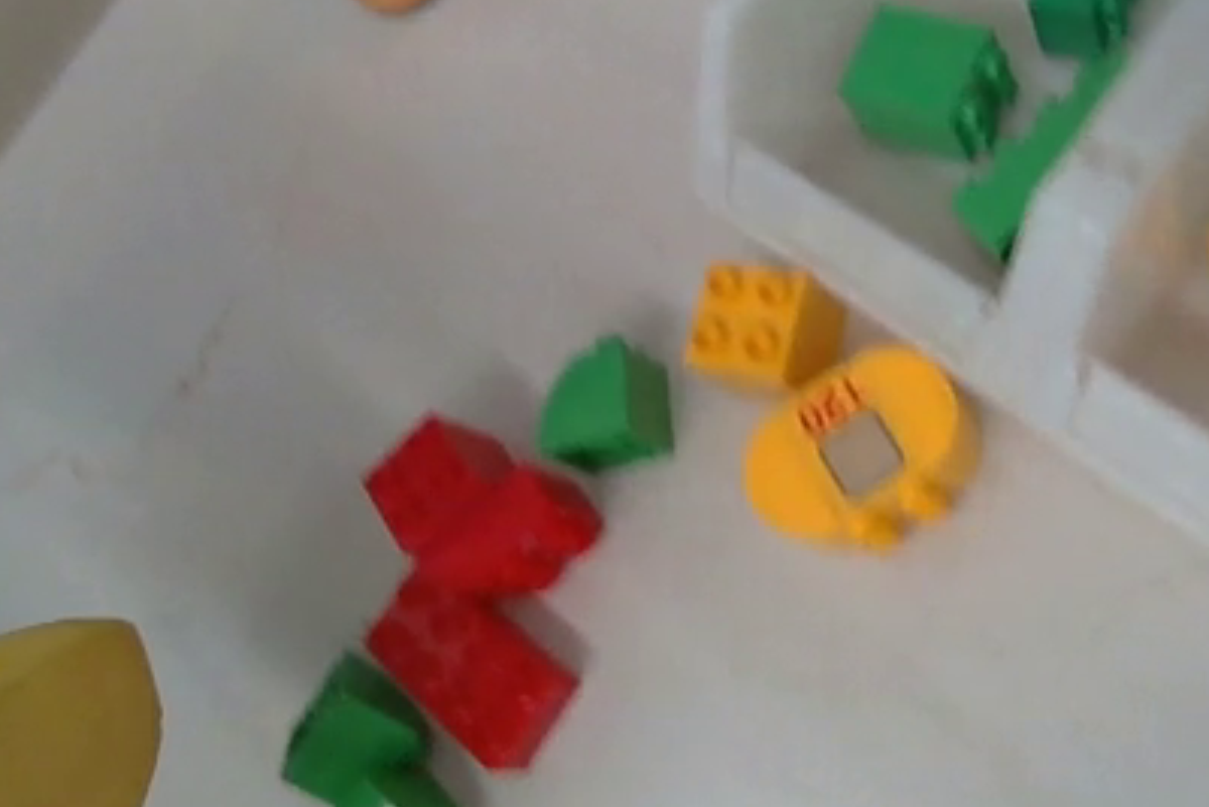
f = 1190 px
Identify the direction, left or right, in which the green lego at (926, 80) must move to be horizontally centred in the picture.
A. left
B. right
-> A
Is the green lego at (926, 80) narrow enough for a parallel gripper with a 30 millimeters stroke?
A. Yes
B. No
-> B
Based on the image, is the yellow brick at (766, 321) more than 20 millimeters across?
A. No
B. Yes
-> B
